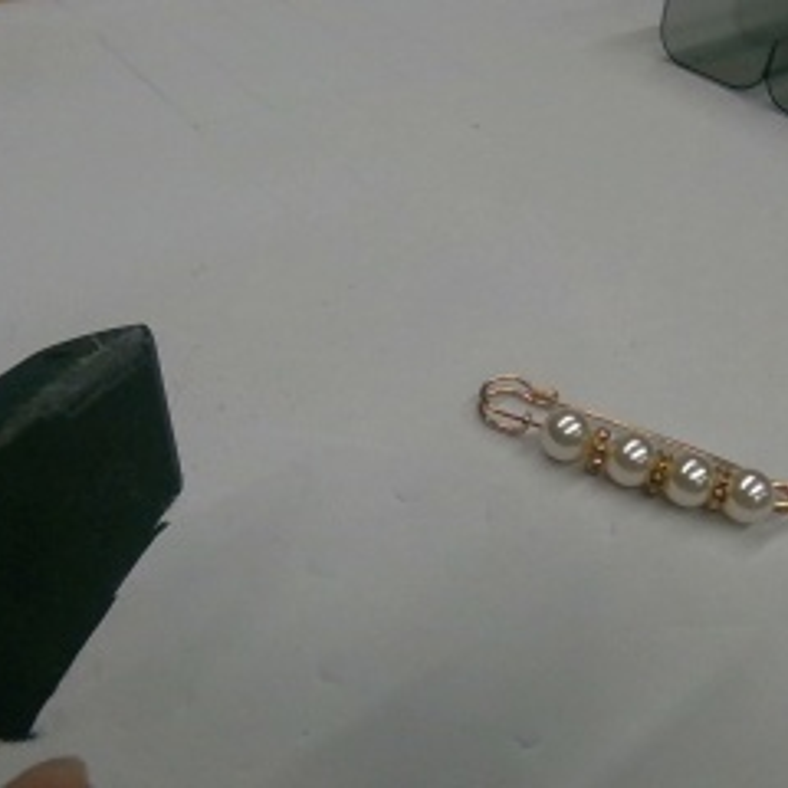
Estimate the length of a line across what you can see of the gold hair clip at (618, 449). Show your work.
True size: about 7.3 cm
Edge pixels: (481, 395), (780, 514)
Size in pixels = sqrt((780 - 481)^2 + (514 - 395)^2) = 322 px
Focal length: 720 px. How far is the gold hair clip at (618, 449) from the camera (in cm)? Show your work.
Distance = focal length * true size / size in pixels = 720 * 7.3 / 322 = 16.3 cm
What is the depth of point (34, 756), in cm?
11.3
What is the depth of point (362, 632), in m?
0.132
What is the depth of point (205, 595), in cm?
13.4
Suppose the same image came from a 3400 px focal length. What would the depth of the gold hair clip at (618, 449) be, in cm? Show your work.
Distance = focal length * true size / size in pixels = 3400 * 7.3 / 322 = 77.1 cm
